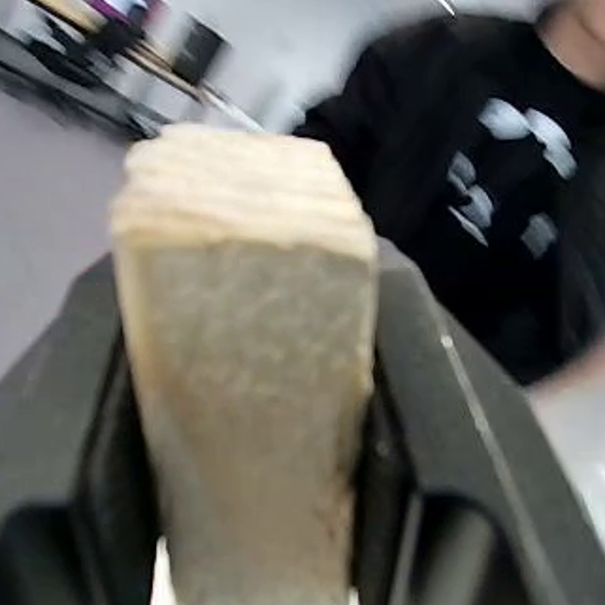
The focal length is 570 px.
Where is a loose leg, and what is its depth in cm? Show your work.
Location: (245, 289)
Opposite edges: (134, 384), (372, 384)
Apparent span = 372 − 134 = 238 px
Physical span ≈ 2.5 cm
Depth = focal length × physical span ÷ apparent span = 570 × 2.5 ÷ 238 = 6.0 cm
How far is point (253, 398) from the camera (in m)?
0.06
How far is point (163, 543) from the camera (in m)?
0.07
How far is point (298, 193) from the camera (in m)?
0.06
